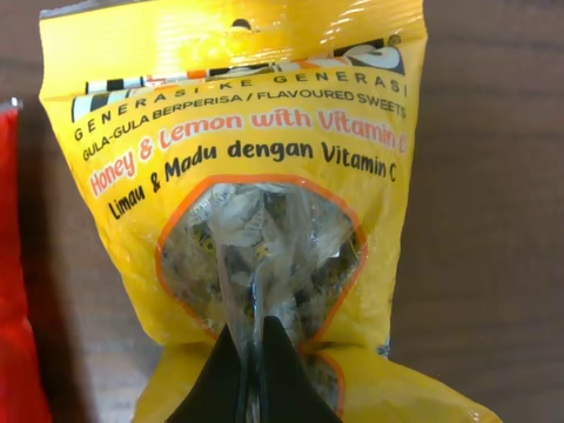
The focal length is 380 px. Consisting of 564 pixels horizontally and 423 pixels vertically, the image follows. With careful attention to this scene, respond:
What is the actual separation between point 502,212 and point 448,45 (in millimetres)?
65

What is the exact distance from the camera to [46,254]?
4.82 inches

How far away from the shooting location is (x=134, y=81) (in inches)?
4.36

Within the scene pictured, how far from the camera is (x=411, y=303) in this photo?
0.434 ft

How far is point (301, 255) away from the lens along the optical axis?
0.10 metres

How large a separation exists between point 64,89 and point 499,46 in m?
0.16

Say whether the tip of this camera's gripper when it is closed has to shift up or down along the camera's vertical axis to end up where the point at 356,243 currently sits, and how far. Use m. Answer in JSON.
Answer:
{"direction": "up", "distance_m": 0.026}

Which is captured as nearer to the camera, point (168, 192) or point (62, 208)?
point (168, 192)

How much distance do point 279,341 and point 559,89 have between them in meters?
0.14

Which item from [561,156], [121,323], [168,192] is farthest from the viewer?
[561,156]

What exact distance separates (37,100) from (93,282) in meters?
0.07

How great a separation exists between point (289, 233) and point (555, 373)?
0.11m

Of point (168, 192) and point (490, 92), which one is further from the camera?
point (490, 92)

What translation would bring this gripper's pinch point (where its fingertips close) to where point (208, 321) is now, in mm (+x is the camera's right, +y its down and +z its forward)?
(-10, -6, 3)

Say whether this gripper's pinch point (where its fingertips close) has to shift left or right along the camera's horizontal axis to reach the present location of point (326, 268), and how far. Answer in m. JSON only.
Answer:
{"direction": "right", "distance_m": 0.020}

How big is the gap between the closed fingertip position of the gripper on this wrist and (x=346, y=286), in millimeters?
30

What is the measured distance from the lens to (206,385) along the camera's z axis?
61mm

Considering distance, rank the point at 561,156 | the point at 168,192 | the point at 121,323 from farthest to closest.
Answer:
1. the point at 561,156
2. the point at 121,323
3. the point at 168,192

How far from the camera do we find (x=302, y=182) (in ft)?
0.31

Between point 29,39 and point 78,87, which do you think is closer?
point 78,87

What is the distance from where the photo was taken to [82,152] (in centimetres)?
10.4

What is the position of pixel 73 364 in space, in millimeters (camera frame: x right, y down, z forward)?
(-68, 50, 118)

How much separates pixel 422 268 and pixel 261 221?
70 mm

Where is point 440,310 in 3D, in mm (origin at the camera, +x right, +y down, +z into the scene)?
(53, 33, 133)

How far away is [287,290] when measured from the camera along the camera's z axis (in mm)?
94

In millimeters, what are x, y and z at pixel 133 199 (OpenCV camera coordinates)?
(-39, -3, 97)

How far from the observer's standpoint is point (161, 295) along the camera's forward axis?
0.322ft
